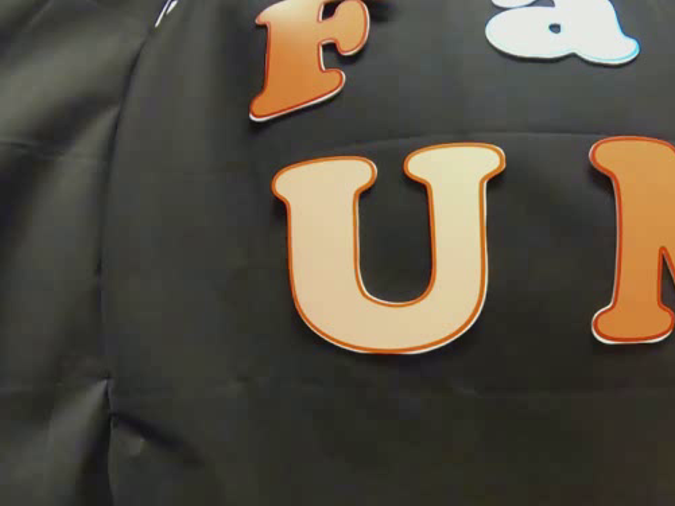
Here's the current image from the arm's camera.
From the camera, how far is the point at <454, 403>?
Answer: That's 52.2 cm.
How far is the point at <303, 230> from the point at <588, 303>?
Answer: Approximately 41.2 cm.
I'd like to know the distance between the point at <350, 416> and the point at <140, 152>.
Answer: Straight line: 59.9 cm.
